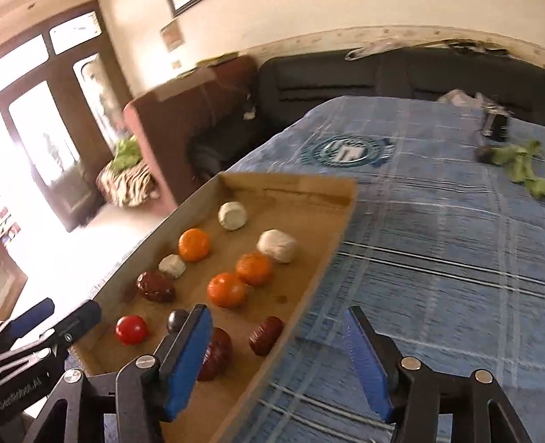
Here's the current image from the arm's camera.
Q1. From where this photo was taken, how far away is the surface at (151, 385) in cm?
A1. 6

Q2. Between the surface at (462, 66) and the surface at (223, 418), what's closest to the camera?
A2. surface at (223, 418)

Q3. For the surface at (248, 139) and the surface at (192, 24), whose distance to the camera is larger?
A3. surface at (192, 24)

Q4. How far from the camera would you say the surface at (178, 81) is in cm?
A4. 133

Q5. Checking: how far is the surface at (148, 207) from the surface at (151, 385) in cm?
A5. 216

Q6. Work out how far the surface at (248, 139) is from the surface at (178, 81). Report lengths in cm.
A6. 56

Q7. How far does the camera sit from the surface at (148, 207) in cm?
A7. 198

